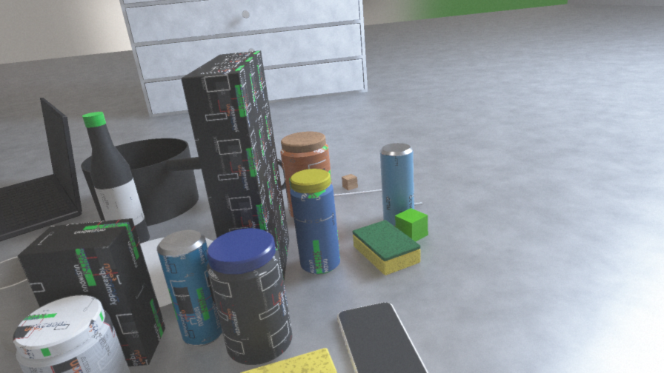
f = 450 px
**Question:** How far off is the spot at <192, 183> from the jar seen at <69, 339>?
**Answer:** ~52.0cm

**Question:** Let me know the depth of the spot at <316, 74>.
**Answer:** ~169.5cm

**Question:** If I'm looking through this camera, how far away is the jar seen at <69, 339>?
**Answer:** ~40.3cm

